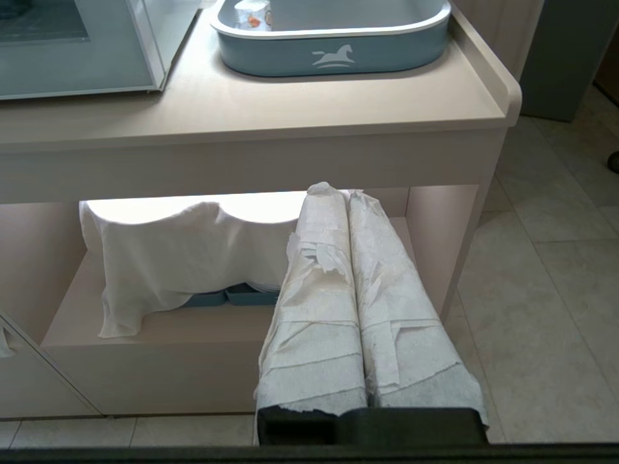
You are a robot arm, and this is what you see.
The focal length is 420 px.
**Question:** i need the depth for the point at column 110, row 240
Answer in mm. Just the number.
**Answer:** 767

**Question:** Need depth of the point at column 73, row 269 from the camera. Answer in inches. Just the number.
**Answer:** 37.7

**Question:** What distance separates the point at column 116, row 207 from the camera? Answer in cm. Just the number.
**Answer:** 76.4

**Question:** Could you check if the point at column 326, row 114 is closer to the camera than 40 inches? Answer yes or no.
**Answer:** yes

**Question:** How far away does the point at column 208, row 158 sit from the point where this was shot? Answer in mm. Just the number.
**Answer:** 508

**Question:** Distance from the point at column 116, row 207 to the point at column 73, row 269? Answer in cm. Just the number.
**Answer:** 30.1

